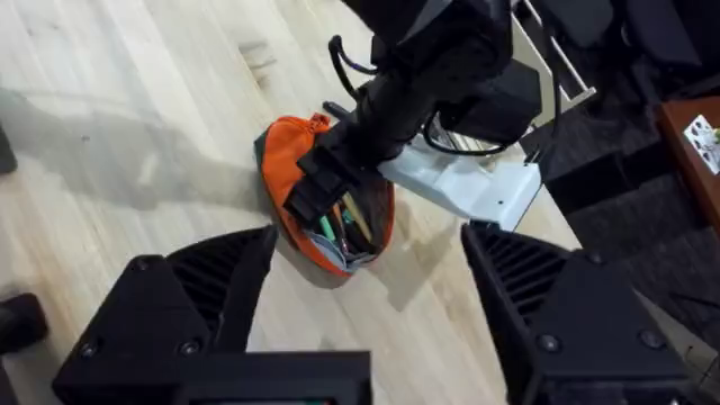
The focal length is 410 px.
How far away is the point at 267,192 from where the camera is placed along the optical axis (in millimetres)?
530

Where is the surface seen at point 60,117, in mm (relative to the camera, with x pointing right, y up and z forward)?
(-345, 89, 465)

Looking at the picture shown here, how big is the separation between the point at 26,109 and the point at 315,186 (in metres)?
0.345

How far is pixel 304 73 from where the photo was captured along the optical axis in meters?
0.615

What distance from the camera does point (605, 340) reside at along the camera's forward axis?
107mm

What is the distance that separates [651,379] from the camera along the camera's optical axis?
98 mm

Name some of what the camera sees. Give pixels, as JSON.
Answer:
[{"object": "bag", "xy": [295, 158]}]

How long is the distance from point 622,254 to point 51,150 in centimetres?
234.5

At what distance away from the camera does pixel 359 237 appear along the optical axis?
1.739 ft

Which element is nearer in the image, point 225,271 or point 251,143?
point 225,271

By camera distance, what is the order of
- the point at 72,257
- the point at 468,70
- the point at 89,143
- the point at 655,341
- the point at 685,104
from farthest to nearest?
the point at 685,104 > the point at 89,143 > the point at 72,257 > the point at 468,70 > the point at 655,341

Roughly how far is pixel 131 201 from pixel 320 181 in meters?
0.238

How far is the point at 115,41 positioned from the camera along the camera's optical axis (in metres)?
0.518

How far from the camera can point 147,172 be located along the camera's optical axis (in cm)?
48.3

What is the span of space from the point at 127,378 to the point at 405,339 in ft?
1.572

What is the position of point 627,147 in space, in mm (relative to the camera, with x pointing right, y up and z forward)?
(1513, 281, 2375)

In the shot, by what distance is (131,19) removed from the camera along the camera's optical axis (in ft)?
1.756

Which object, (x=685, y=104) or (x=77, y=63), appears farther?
(x=685, y=104)
